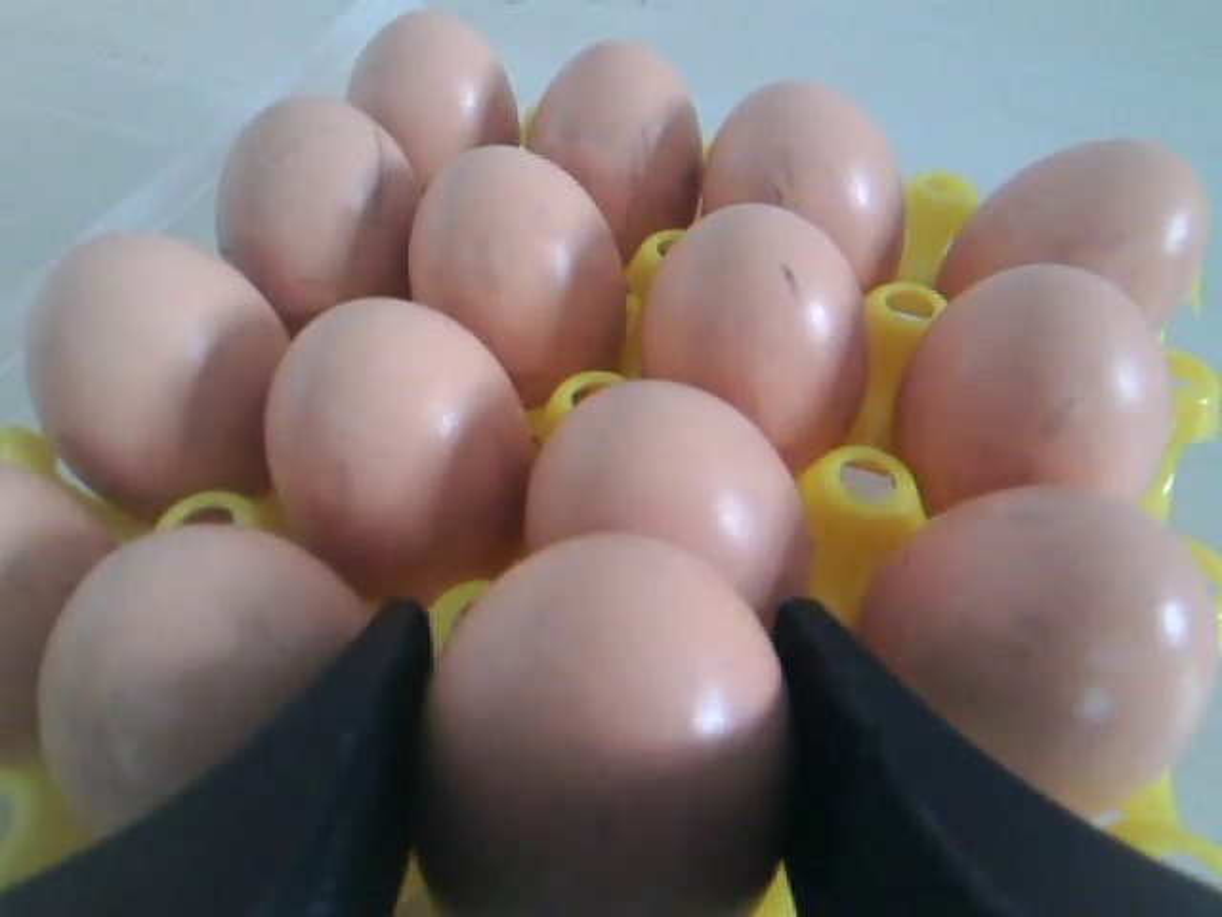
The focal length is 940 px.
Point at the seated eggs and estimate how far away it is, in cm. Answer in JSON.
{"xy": [657, 478], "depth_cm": 11.9}
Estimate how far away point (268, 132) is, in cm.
18.0
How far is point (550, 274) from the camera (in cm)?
16.3
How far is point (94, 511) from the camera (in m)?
0.149
